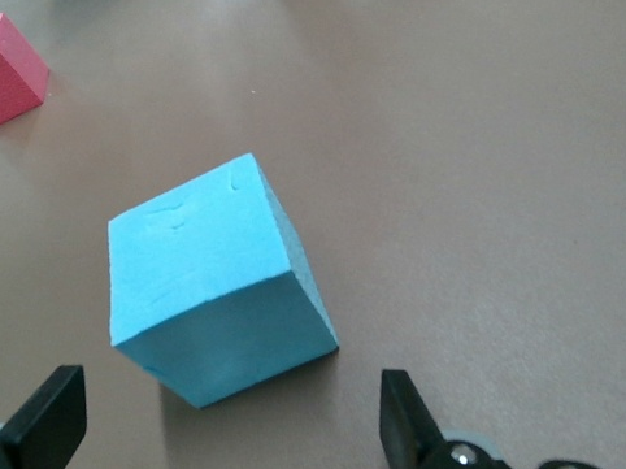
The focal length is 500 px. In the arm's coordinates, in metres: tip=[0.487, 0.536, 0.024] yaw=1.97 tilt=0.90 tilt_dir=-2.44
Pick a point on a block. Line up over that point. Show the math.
Block: pixel (220, 311)
Going straight down, the gripper lands at: (274, 413)
Offset right in the image ~ 0.001 m
Offset up in the image ~ 0.015 m
Image right, in the arm's axes = (cos(yaw), sin(yaw)) = (cos(1.97), sin(1.97)) = (-0.389, 0.921)
Image up, in the arm's axes = (-sin(yaw), cos(yaw)) = (-0.921, -0.389)
Move = offset right * image right + offset up * image up = 0.001 * (-0.389, 0.921) + 0.015 * (-0.921, -0.389) = (-0.014, -0.005) m
Target = tip + move = (0.487, 0.536) + (-0.014, -0.005) = (0.473, 0.531) m
Distance to move = sqrt((-0.014)**2 + (-0.005)**2) = 0.015 m
Lined up already (within 0.02 m)? 0.015 < 0.02, so yes
